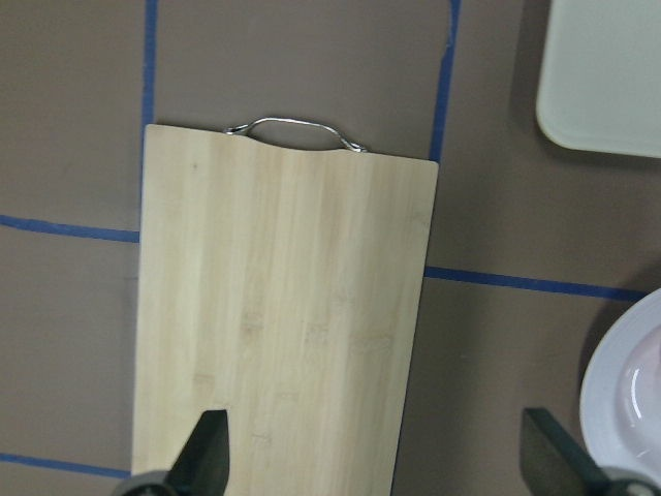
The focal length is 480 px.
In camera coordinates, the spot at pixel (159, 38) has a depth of 0.395 m.
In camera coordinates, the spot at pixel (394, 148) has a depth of 0.403 m.
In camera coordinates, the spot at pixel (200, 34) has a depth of 0.393 m.
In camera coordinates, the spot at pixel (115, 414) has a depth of 0.457 m.
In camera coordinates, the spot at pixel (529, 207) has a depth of 0.407 m.
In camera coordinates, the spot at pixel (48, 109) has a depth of 0.409 m.
